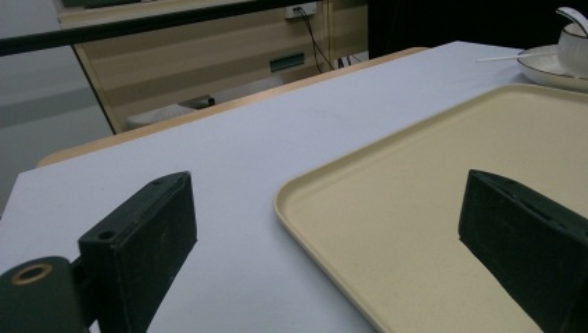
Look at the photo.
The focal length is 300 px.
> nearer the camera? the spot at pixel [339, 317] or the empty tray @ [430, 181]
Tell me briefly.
The spot at pixel [339, 317].
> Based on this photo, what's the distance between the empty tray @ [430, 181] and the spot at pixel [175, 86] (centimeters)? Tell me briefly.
Best guess: 130.3cm.
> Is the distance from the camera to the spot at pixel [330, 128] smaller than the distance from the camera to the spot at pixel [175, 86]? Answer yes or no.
yes
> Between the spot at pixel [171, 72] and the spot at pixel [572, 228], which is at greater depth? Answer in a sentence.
The farther one is the spot at pixel [171, 72].
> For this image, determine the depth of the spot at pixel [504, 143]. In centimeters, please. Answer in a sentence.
The spot at pixel [504, 143] sits about 29.4cm away.
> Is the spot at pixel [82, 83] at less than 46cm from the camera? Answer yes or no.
no
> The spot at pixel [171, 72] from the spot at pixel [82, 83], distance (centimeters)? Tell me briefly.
Around 33.1cm, point to point.
